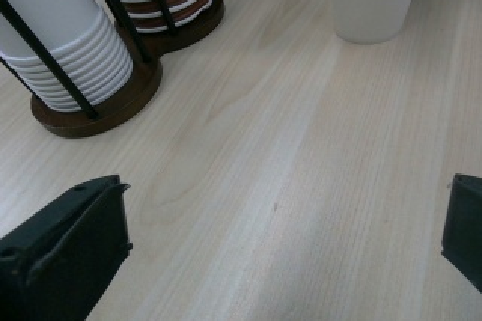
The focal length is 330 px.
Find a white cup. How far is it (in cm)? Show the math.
Location: (371, 2)
Endpoints: (333, 12), (405, 12)
Apparent size = 405 - 333 = 72 px
True size ≈ 5.1 cm
Distance = focal length * true size / apparent size = 330 * 5.1 / 72 = 23.4 cm
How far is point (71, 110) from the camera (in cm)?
24.0
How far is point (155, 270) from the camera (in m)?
0.17
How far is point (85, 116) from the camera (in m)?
0.24
